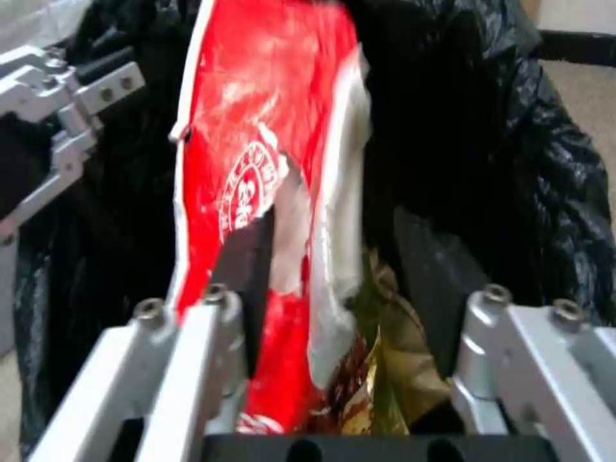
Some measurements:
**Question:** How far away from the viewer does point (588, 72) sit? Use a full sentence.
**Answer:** Point (588, 72) has a depth from the camera of 67.0cm.

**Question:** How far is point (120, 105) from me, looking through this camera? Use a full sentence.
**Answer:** The range from the camera to point (120, 105) is 16.2cm.

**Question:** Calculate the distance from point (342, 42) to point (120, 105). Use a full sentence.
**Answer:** The distance from point (342, 42) to point (120, 105) is 11.6cm.

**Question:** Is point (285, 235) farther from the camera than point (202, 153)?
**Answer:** No

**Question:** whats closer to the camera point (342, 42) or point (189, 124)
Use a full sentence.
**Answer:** From the camera's viewpoint, the closer of point (342, 42) and point (189, 124) is point (342, 42).

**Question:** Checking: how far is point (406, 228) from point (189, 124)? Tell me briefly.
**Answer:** Straight-line distance, point (406, 228) to point (189, 124): 11.1cm.

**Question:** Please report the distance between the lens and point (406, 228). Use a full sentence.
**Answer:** The estimated depth of point (406, 228) from the camera is 11.4cm.

